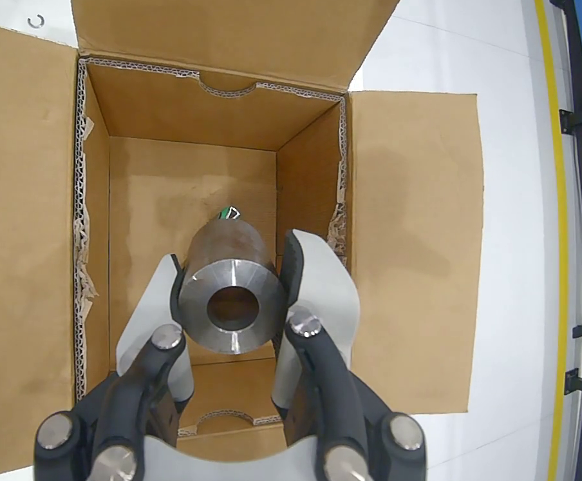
From the lens, the steel cylinder located at x=223, y=255 is about 0.100 metres away.
The distance from the camera to the spot at pixel x=493, y=38 comes out to 1.747 metres.
In this photo, of the spot at pixel x=15, y=24 and the spot at pixel x=141, y=328, the more distant one is the spot at pixel x=15, y=24.
From where the picture was taken, the spot at pixel x=549, y=439 is about 1.836 metres away.
Checking the spot at pixel x=176, y=217 against the spot at pixel x=535, y=267, the one with less depth is the spot at pixel x=176, y=217.
